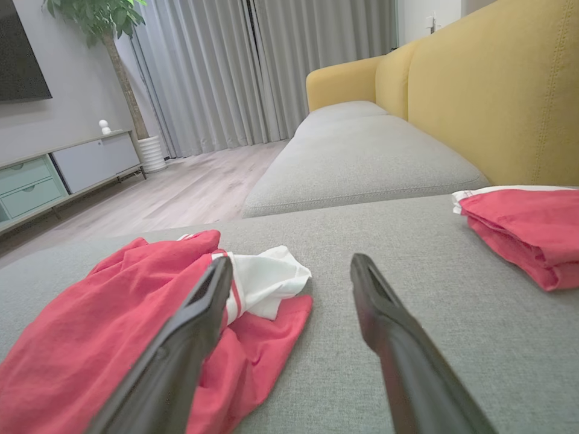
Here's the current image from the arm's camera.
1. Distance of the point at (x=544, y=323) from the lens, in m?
0.199 m or so.
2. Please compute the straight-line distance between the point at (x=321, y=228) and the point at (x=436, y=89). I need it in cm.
The distance is about 89.6 cm.
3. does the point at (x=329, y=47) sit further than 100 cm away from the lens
Yes
